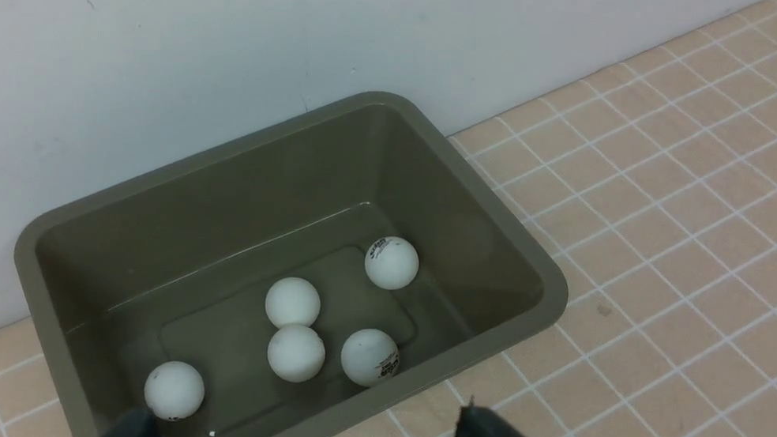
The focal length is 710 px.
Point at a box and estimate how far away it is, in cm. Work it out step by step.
Pixel: (539, 303)
Opposite edges: (58, 391), (480, 177)
Size in the image = √((480 - 58)² + (391 - 177)²) = 473 px
Physical size ≈ 30.8 cm
Distance from the camera = focal length · physical size / size in the image = 710 · 30.8 / 473 = 46.2 cm
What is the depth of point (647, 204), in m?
0.59
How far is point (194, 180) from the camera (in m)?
0.50
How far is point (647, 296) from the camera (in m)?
0.55
